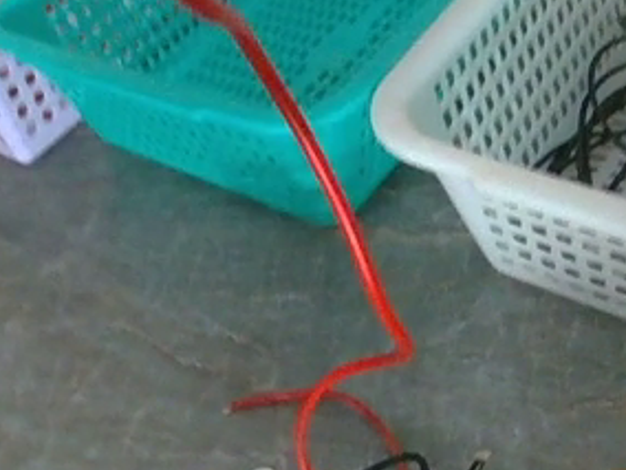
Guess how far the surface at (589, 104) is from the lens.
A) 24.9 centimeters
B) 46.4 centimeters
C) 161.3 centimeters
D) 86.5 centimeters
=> B
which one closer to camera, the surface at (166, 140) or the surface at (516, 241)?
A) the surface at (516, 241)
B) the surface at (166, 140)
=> A
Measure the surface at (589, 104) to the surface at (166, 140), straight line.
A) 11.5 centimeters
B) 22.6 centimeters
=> B
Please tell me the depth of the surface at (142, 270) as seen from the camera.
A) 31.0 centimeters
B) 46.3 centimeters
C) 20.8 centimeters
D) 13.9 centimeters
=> B
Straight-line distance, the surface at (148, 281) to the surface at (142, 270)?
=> 1.0 centimeters
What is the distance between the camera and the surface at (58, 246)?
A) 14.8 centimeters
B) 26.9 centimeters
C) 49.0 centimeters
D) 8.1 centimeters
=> C
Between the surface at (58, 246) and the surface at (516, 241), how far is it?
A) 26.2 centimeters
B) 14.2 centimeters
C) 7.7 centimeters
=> A
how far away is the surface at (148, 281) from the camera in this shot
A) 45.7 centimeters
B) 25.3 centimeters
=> A
